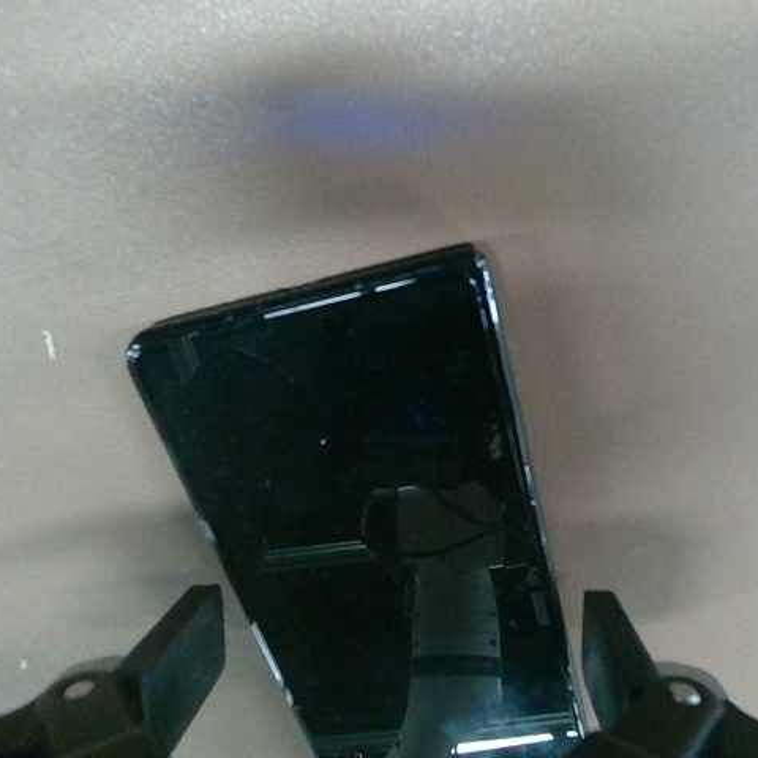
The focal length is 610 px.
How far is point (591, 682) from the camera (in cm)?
13.8
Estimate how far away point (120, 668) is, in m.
0.114
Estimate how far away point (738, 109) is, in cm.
10.8
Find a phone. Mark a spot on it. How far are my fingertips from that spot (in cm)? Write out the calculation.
Where the fingertips would meet: pixel (409, 604), depth ≈ 16.4 cm
Phone: pixel (335, 414), depth ≈ 12.2 cm
Ahead = object depth - fingertip depth = 12.2 - 16.4 = -4.2 cm
Right of the fingertips ≈ -1.2 cm
Down from the fingertips ≈ -5.3 cm
Straight-line distance = sqrt(ahead^2 + right^2 + down^2) = sqrt((-4.2)^2 + (-1.2)^2 + (-5.3)^2) = 6.9 cm
